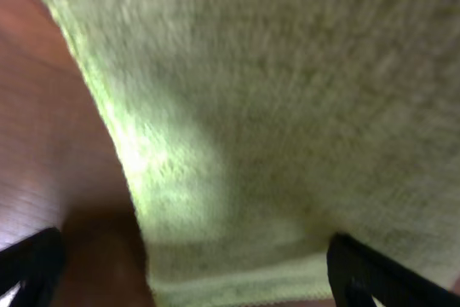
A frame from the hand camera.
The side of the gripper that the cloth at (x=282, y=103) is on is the right.
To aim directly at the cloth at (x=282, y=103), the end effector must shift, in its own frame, up.
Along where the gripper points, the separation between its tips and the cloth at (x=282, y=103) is 1.8 centimetres.
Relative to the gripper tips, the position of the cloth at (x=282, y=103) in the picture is higher.
